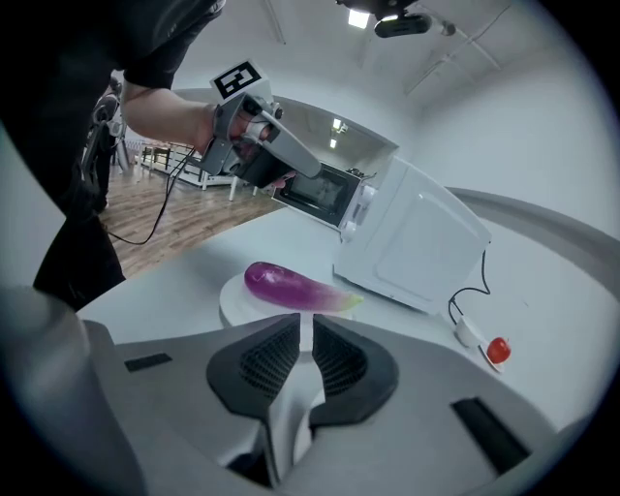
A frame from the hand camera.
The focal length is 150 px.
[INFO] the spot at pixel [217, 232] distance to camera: 159.1 cm
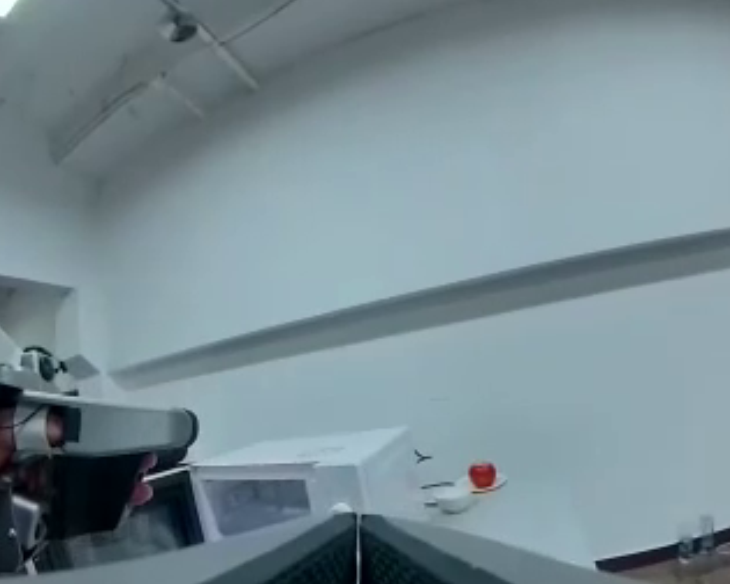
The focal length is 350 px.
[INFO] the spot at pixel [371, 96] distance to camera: 180.8 cm
